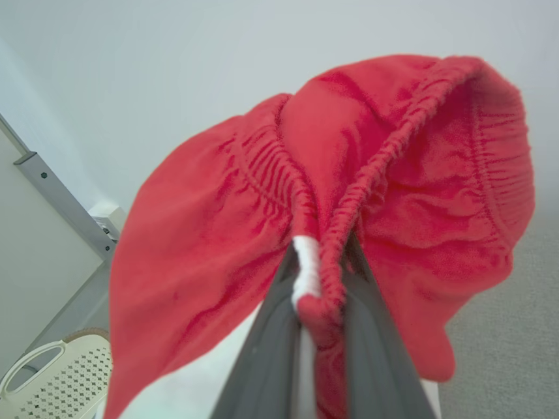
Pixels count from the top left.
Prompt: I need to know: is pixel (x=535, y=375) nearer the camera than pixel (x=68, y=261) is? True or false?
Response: true

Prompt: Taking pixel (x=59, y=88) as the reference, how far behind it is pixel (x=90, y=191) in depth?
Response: 9.1in

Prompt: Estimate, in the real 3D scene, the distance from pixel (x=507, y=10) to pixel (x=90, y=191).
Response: 37.7in

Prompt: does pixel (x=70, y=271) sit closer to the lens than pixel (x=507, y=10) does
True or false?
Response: false

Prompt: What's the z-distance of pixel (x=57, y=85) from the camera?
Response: 26.1in

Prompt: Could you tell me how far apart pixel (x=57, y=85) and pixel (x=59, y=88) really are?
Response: 0.2in

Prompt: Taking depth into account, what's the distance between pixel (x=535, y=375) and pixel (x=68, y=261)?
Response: 38.2in

